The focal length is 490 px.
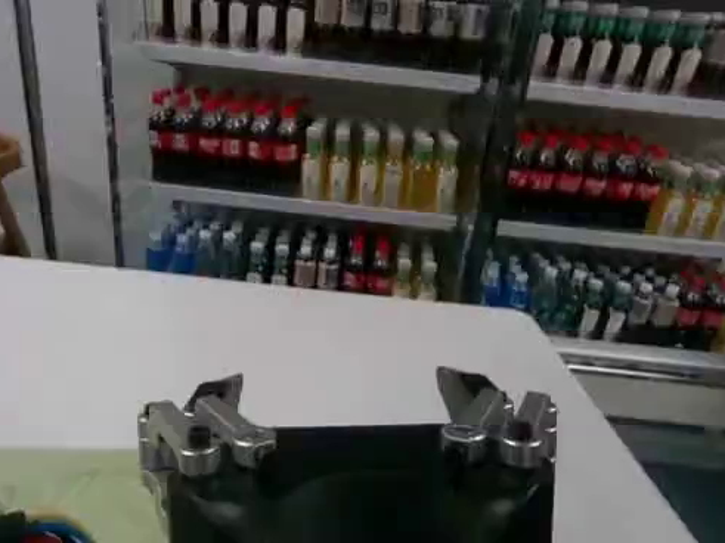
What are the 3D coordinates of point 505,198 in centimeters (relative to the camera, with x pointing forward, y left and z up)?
(136.2, -38.8, 19.9)

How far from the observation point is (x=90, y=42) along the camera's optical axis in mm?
1723

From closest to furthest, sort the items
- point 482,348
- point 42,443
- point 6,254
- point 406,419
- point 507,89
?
point 42,443 → point 406,419 → point 482,348 → point 507,89 → point 6,254

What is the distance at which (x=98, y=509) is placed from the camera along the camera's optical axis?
12.13 inches

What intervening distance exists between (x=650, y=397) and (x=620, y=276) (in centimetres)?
35.7

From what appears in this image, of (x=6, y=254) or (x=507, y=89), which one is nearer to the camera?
(x=507, y=89)

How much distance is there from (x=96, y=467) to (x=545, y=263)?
4.476ft

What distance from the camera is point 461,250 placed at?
1323mm

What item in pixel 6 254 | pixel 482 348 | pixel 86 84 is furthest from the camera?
pixel 86 84

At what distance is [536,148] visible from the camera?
1.34 m

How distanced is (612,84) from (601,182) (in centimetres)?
24.5

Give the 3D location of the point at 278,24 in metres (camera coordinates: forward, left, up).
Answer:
(1.239, 0.215, 0.628)

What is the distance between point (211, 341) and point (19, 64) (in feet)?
6.15

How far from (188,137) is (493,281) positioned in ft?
3.10

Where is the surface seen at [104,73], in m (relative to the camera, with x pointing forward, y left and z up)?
(1.142, 0.623, 0.478)

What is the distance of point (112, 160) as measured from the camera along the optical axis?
3.978ft

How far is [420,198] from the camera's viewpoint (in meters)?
1.36

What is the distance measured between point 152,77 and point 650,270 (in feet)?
5.98

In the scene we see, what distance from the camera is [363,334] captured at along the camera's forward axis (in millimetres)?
573

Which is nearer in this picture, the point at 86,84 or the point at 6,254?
the point at 6,254

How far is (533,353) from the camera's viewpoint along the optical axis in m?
0.58

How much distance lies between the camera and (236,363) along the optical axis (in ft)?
1.58

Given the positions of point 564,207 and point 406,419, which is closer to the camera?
point 406,419
